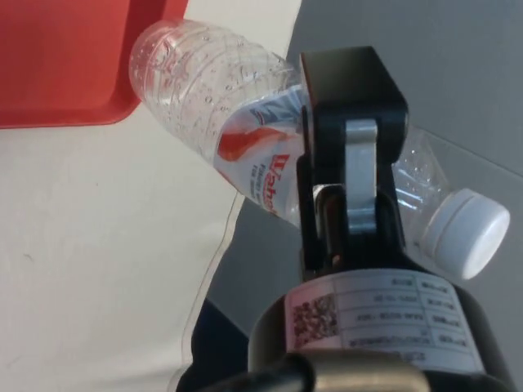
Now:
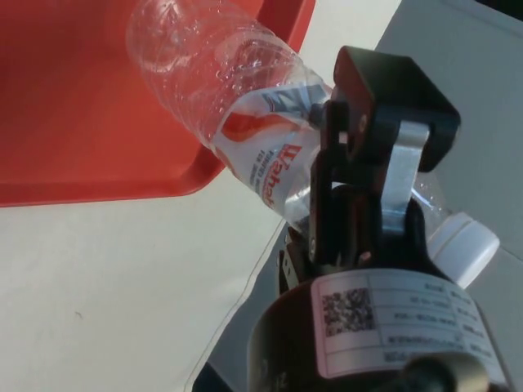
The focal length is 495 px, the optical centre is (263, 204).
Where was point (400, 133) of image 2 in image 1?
moved
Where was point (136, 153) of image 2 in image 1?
[36, 79]
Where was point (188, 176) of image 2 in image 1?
[109, 107]
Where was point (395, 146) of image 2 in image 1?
moved
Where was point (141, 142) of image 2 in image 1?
[39, 67]
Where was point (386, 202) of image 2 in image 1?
moved
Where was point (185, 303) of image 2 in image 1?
[155, 248]
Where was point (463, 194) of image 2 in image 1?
[470, 124]
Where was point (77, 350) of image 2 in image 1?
[39, 295]
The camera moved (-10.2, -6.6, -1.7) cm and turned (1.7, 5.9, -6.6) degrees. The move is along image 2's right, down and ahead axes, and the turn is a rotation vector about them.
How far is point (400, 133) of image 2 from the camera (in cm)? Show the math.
Match in image 1: it moved, so can't triangulate
Depth ≈ 13.2 cm
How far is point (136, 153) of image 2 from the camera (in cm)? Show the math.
Match in image 1: (36, 79)
Lens distortion: small
Corrected for the turn = (36, 79) rotated by (-1.7, -5.9, 6.6) degrees = (-11, 59)
Parallax in x = -11 - 136 = -147 px
Pixels from centre = -11 - 263 = -274 px
Depth = (focal length · move right - pixels from centre · move ahead) / parallax = (495 · (-10.2) - (-274) · (-1.7)) / (-147) = (-5049 - 465.8) / (-147) = -5514.8 / (-147) = 37.5 cm
